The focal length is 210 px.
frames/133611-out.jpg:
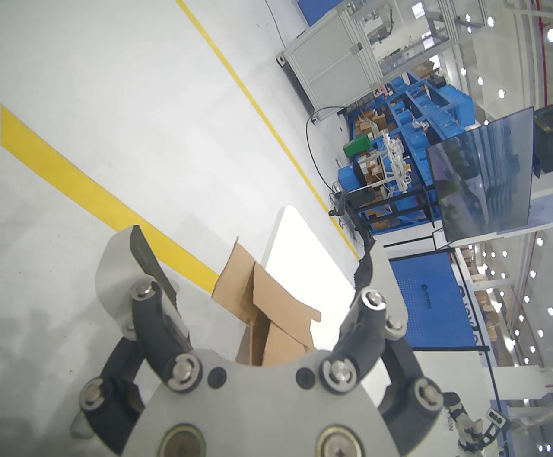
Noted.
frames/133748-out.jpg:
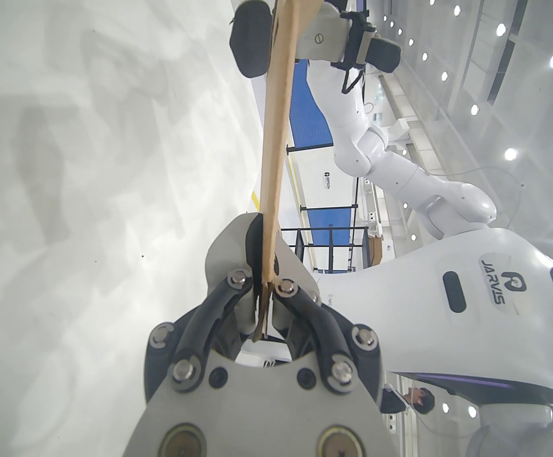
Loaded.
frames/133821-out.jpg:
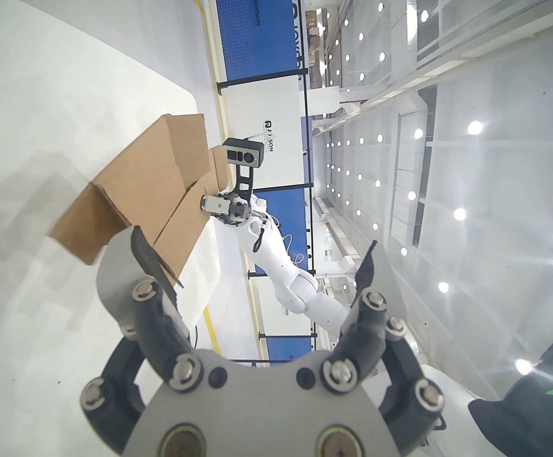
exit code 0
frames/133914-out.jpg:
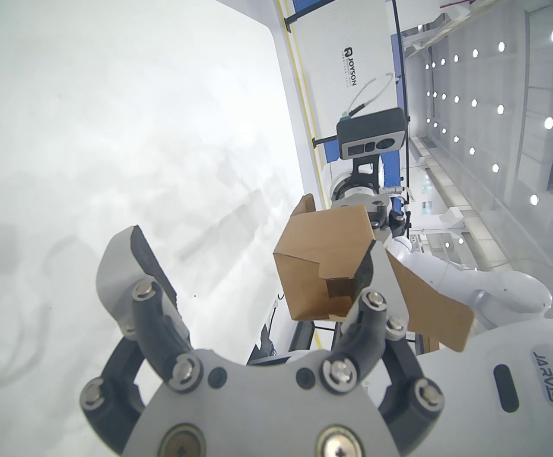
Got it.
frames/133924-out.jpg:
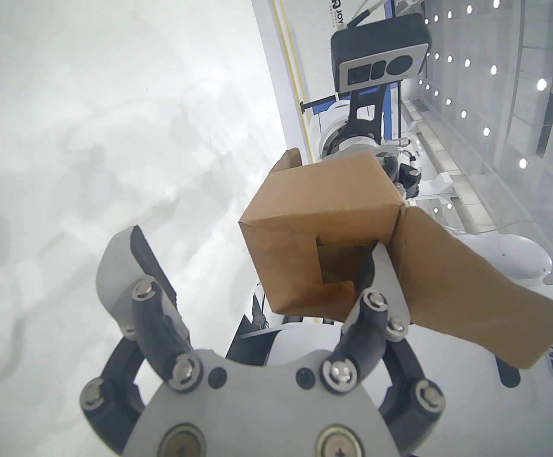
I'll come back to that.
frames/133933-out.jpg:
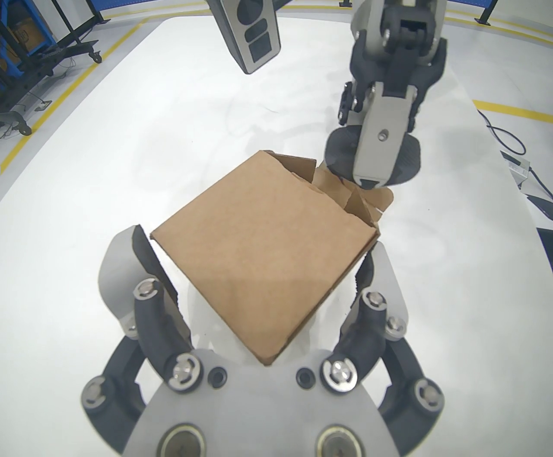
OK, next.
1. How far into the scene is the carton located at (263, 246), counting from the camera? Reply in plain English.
Estimated at 0.10 m.
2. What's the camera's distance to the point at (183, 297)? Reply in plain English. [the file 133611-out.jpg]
The camera is 0.82 m from the point at (183, 297).
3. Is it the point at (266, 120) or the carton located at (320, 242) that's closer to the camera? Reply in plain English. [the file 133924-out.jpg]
The carton located at (320, 242) is the nearer one.
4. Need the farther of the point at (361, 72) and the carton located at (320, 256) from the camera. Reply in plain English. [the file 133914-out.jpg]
The farther one is the point at (361, 72).
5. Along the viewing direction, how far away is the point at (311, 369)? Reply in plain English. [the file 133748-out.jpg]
I'd say 0.06 m.
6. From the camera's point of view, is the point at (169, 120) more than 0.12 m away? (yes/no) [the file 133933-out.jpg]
yes
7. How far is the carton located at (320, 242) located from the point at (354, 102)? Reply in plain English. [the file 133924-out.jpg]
Close to 0.18 m.
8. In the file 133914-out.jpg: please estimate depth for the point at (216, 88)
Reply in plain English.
0.33 m, roughly.
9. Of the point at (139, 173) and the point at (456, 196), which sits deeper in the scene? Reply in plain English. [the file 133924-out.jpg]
The point at (456, 196) is further.
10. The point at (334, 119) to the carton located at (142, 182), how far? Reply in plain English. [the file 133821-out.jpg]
The distance is about 6.56 m.
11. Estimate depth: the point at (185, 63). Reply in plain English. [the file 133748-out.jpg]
0.30 m or so.
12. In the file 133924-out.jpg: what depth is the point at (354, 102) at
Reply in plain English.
Its depth is about 0.21 m.
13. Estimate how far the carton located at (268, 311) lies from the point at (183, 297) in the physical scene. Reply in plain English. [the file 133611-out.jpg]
Close to 0.68 m.
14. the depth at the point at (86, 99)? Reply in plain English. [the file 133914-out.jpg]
It's about 0.17 m away.
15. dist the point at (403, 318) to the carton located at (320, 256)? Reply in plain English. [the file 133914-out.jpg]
0.09 m or so.
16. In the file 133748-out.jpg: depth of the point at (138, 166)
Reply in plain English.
Approximately 0.23 m.
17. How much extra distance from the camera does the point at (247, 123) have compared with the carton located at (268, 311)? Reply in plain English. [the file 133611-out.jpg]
About 1.29 m further away.
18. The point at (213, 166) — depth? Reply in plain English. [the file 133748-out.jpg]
It's roughly 0.38 m from the lens.
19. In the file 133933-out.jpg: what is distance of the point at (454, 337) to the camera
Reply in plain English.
Close to 0.15 m.
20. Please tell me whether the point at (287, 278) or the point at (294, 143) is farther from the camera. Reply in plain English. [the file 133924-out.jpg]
The point at (294, 143) is further away.
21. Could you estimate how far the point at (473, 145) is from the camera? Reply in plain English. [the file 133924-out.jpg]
4.27 m or so.
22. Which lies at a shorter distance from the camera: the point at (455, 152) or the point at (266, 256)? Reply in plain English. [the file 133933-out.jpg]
Pretty sure it's the point at (266, 256).
